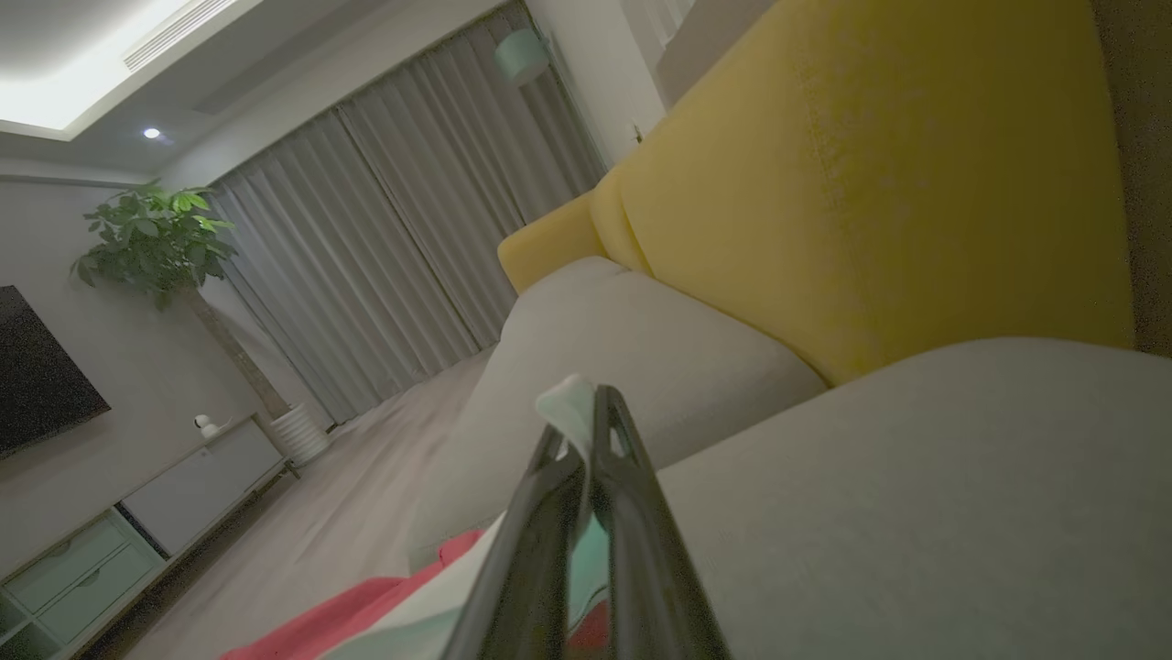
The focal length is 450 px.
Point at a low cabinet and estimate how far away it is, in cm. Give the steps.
Position in the image: (138, 513)
Edges: (108, 508), (155, 578)
Size in pixels = sqrt((155 - 108)^2 + (578 - 508)^2) = 84 px
Real size ≈ 34.2 cm
Depth = focal length * real size / size in pixels = 450 * 34.2 / 84 = 183.2 cm
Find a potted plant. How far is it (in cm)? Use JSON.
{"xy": [156, 238], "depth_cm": 252.6}
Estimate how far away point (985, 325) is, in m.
0.412
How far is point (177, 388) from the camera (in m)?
2.580
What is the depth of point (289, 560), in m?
1.648
